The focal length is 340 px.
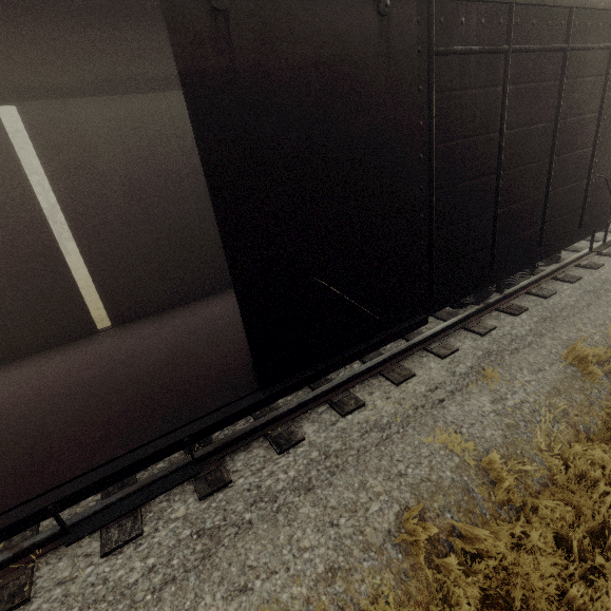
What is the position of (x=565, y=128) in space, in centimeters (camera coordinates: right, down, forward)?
(394, -269, 512)

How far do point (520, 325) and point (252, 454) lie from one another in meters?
5.25

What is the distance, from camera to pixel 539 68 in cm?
442

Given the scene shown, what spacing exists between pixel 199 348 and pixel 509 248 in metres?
4.90

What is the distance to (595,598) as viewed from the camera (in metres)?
2.99

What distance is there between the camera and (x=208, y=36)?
2.43m

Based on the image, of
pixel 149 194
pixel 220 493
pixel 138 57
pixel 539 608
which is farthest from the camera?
pixel 149 194

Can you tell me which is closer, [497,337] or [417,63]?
[417,63]

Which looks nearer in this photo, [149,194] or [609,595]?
[609,595]

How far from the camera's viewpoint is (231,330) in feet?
16.3

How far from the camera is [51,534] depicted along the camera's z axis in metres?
3.61

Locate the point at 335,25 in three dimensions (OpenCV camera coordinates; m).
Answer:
(0.25, -2.39, 2.88)

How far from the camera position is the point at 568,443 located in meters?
4.35

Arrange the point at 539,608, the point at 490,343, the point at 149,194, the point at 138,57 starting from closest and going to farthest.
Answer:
the point at 539,608 < the point at 138,57 < the point at 149,194 < the point at 490,343

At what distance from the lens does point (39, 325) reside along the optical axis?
5253 mm

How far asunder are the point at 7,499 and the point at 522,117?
7.01 meters

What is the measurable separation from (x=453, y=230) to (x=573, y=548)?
11.8 ft

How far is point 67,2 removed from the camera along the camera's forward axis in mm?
2973

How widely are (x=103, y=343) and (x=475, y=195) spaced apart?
19.1 feet

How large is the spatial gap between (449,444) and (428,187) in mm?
3144

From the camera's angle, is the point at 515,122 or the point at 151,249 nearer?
the point at 515,122

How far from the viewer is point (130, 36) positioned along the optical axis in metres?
3.87

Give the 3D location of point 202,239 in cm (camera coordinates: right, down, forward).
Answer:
(-188, -121, 613)
